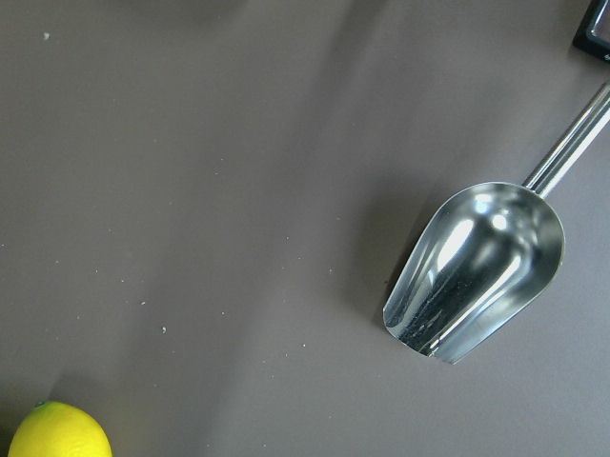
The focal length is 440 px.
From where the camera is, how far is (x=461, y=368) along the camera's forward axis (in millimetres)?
355

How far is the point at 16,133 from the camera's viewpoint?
0.355 metres

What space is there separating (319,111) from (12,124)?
24.8 cm

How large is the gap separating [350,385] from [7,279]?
11.42 inches

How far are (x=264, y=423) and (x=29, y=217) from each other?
25.2 cm

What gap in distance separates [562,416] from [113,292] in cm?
37.6

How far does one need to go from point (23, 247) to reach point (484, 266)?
1.196ft

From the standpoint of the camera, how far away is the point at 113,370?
1.165 ft

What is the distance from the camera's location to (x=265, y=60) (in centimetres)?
35.6

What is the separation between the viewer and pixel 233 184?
0.355 metres

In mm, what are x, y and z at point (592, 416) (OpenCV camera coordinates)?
(231, 153, 354)

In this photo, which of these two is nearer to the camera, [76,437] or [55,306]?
[76,437]

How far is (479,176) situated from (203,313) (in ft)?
0.816

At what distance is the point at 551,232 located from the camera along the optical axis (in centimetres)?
31.2

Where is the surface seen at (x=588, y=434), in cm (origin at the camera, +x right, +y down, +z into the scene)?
(22.8, 16.8, 35.4)

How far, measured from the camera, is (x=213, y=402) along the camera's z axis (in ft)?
1.165

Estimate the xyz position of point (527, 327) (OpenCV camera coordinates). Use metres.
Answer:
(0.178, 0.081, 0.354)

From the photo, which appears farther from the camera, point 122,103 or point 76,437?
point 122,103

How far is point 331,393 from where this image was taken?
355mm

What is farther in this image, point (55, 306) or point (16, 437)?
point (55, 306)

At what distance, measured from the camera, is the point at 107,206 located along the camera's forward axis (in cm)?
35.5
